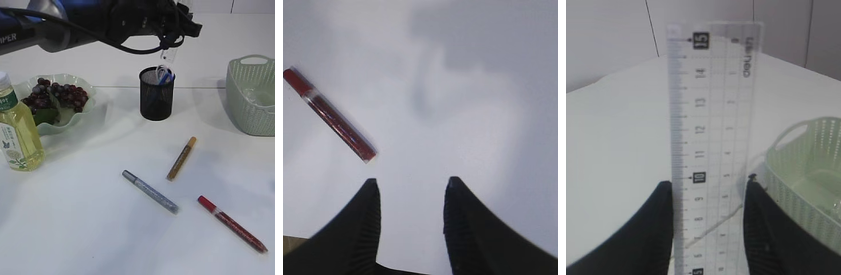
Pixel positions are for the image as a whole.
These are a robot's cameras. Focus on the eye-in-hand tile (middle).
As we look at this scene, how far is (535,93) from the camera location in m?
0.243

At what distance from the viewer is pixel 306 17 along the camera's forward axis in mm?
282

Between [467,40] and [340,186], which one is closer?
[467,40]

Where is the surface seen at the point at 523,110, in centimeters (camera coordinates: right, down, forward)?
(9.0, -2.4, 24.9)

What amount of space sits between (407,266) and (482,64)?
234 millimetres

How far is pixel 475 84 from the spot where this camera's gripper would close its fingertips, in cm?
15.8

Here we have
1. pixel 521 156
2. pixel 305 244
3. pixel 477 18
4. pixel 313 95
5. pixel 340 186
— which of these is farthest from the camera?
pixel 340 186

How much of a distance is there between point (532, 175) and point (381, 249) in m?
0.188

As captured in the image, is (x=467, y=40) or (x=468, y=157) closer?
(x=467, y=40)

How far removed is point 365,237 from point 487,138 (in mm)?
194

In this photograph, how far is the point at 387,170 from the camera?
0.301 m

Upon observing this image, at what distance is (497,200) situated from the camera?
277mm

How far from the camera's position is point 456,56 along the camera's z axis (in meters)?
0.252

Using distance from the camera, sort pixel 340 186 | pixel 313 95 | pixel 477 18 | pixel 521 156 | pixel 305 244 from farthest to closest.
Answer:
1. pixel 340 186
2. pixel 313 95
3. pixel 521 156
4. pixel 477 18
5. pixel 305 244

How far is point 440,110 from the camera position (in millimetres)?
268

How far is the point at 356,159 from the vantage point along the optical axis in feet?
1.011

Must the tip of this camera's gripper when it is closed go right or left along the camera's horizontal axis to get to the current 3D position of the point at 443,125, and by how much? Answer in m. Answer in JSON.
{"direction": "right", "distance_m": 0.026}

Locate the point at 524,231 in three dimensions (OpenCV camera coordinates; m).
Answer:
(0.099, 0.089, 0.278)

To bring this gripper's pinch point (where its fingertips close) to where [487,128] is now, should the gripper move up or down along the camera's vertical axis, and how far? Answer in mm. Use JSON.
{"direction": "up", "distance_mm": 30}

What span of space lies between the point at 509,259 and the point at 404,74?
22.4 centimetres

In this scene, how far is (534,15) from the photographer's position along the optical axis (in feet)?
0.747

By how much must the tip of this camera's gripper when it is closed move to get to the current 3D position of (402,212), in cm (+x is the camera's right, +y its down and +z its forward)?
(-1.5, 6.0, 18.8)

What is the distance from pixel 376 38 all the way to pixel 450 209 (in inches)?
8.25

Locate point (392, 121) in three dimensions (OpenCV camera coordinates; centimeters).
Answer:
(-2.9, -1.6, 28.5)

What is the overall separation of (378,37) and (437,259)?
0.789ft

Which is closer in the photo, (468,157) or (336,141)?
(468,157)

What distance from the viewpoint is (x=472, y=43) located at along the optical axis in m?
0.245
